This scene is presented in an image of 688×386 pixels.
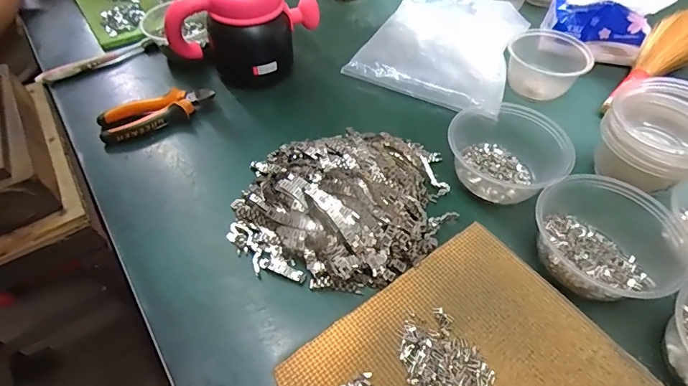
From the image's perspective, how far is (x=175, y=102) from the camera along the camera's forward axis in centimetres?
53.4

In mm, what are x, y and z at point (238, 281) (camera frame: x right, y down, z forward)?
(-106, 89, 406)

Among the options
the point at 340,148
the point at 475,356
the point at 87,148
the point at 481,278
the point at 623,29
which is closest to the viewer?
the point at 475,356

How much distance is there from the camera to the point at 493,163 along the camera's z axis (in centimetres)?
50.8

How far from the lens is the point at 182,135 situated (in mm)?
543

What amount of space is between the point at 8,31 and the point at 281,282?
664mm

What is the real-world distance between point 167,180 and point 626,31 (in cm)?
70.0

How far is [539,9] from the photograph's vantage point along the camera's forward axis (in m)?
0.773

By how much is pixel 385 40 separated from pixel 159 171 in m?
0.401

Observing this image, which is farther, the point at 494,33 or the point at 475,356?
the point at 494,33

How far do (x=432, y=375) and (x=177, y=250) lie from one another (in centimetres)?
28.2

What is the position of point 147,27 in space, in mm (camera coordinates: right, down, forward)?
(-299, -252, 612)

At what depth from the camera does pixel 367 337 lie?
0.365 meters

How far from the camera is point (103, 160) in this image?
0.499 meters

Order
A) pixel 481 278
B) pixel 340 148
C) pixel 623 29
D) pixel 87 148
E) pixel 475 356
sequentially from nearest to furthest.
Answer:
pixel 475 356 → pixel 481 278 → pixel 340 148 → pixel 87 148 → pixel 623 29

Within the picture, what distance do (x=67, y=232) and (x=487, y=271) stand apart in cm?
46.2

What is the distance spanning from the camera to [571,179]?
416 millimetres

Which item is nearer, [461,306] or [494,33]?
[461,306]

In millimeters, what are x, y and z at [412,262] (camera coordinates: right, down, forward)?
(70, 72, 412)

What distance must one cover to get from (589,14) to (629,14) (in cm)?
5.5

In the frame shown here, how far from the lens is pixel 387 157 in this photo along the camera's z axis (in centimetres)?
45.0

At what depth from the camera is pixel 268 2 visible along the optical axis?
0.530 m
